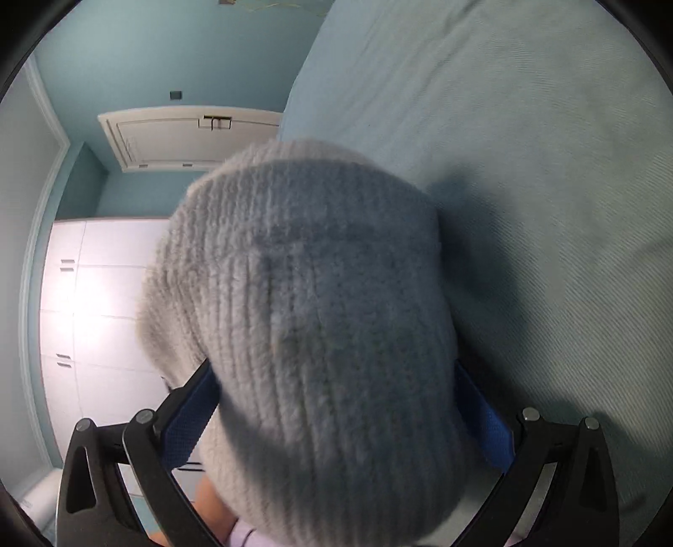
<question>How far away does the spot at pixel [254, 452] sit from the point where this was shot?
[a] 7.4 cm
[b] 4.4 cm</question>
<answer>[a] 7.4 cm</answer>
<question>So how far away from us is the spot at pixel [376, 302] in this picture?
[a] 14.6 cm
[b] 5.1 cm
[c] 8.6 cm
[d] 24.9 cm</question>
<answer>[c] 8.6 cm</answer>
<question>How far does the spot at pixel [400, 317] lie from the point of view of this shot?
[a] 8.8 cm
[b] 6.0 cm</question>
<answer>[a] 8.8 cm</answer>
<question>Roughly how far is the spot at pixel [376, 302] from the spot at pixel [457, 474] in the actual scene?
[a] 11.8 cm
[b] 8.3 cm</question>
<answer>[b] 8.3 cm</answer>
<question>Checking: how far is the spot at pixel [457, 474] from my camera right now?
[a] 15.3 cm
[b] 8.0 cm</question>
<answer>[b] 8.0 cm</answer>
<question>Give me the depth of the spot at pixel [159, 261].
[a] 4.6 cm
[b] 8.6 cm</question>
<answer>[b] 8.6 cm</answer>
